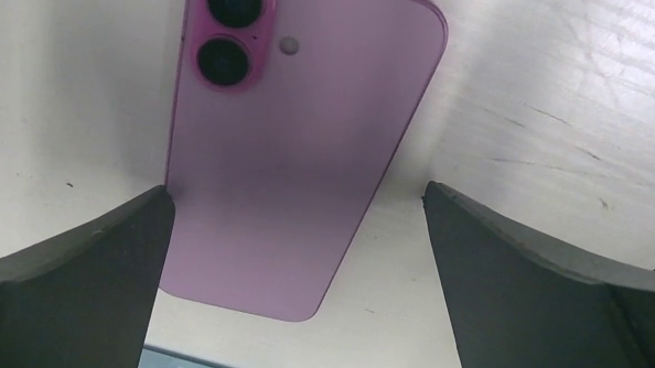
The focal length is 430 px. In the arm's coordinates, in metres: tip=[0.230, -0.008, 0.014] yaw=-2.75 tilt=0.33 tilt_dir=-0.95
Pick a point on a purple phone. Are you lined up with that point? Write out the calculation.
Purple phone: at (297, 169)
Where the gripper would land: (299, 190)
Gap right in the image ≈ 0.000 m
Gap up in the image ≈ 0.010 m
Image right, in the arm's axes = (cos(yaw), sin(yaw)) = (cos(-2.75), sin(-2.75)) = (-0.924, -0.382)
Image up, in the arm's axes = (-sin(yaw), cos(yaw)) = (0.382, -0.924)
Move = gap right * image right + gap up * image up = 0.000 * (-0.924, -0.382) + 0.010 * (0.382, -0.924) = (0.004, -0.009) m
Goal = tip + move = (0.230, -0.008) + (0.004, -0.009) = (0.234, -0.017) m
Distance to move = sqrt(0.004^2 + (-0.009)^2) = 0.010 m
Lined up (within 0.02 m)? 0.010 < 0.02, so yes
